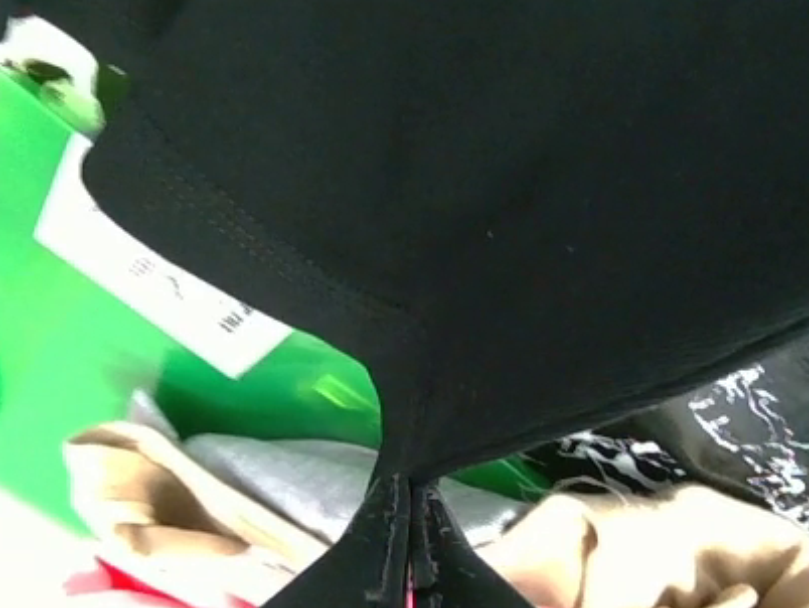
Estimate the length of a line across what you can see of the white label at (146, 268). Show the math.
Actual size ≈ 7.3 cm
Edges: (55, 183), (253, 367)
Size in the image = √((253 - 55)² + (367 - 183)²) = 270 px
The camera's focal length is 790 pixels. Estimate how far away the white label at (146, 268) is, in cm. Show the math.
Depth = focal length × actual size / size in the image = 790 × 7.3 / 270 = 21.4 cm
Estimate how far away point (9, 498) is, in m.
0.377
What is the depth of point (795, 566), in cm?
24.1
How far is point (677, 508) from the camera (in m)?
0.231
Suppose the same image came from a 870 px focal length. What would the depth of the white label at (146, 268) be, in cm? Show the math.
Depth = focal length × actual size / size in the image = 870 × 7.3 / 270 = 23.5 cm
